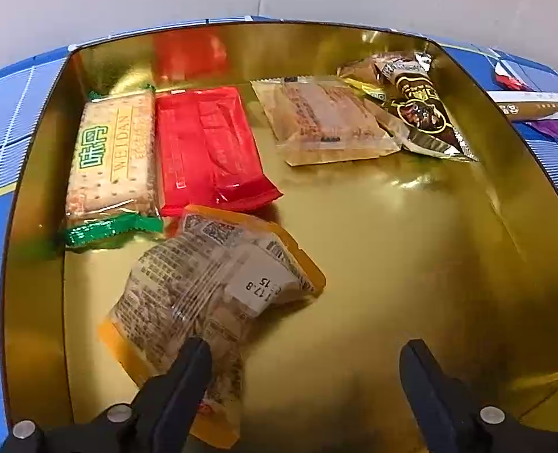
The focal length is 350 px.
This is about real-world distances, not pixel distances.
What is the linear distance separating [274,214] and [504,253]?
0.497 ft

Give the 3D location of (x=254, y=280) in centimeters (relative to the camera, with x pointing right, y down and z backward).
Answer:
(-1.0, 2.1, -13.7)

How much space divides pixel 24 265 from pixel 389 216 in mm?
191

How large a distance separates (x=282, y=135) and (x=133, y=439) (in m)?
0.173

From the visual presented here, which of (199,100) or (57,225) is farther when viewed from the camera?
(199,100)

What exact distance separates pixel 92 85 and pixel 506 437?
0.914ft

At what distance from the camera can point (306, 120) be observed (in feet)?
0.632

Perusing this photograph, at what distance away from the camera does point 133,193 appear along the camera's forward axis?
6.44 inches

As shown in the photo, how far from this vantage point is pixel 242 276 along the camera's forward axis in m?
0.137

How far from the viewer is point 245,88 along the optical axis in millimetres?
246

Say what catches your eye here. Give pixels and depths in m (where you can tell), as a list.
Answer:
- yellow-edged pouch (206, 299): 0.129 m
- clear-wrapped biscuit (328, 120)
- gold tin tray (40, 218): 0.138 m
- brown chocolate pack (421, 104): 0.195 m

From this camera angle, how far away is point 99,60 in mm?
194

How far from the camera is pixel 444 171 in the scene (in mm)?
225

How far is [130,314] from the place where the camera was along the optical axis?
0.128 metres

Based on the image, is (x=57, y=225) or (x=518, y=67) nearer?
(x=57, y=225)

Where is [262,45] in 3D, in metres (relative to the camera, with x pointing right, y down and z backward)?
(-0.014, -0.131, -0.227)

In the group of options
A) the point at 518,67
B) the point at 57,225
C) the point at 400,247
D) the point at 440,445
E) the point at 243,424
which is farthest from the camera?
the point at 518,67

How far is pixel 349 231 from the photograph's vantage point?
191 mm
